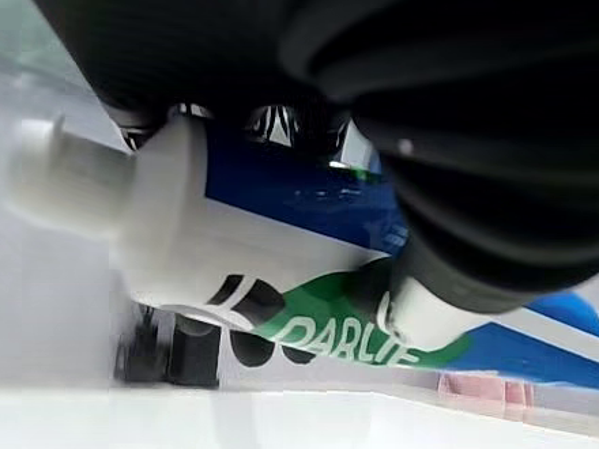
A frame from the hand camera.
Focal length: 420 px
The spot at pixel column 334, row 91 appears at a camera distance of 7.1 cm.
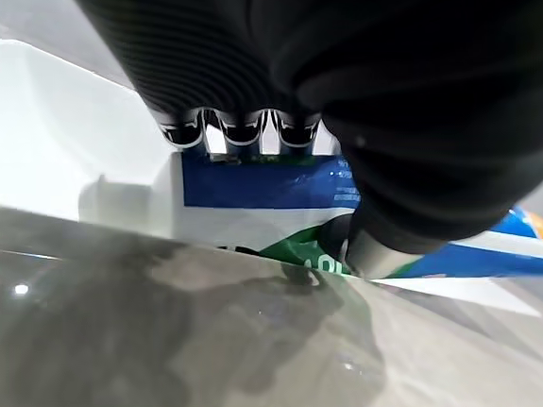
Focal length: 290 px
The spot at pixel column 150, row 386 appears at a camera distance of 6.9 cm.
